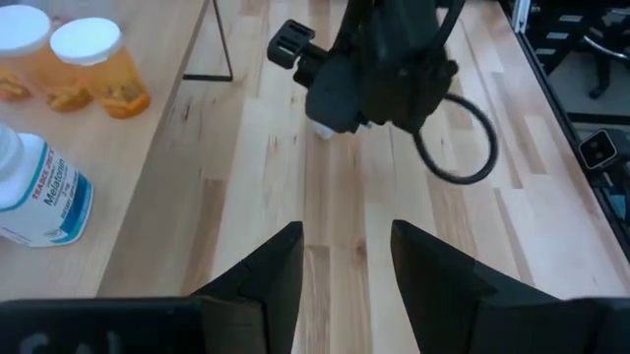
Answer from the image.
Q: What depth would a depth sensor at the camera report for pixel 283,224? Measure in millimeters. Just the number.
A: 388
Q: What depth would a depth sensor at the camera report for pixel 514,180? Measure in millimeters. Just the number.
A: 439
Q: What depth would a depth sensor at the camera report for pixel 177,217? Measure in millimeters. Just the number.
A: 385
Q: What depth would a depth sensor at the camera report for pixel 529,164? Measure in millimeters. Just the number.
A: 454
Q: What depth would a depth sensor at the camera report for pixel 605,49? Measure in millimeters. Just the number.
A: 2045
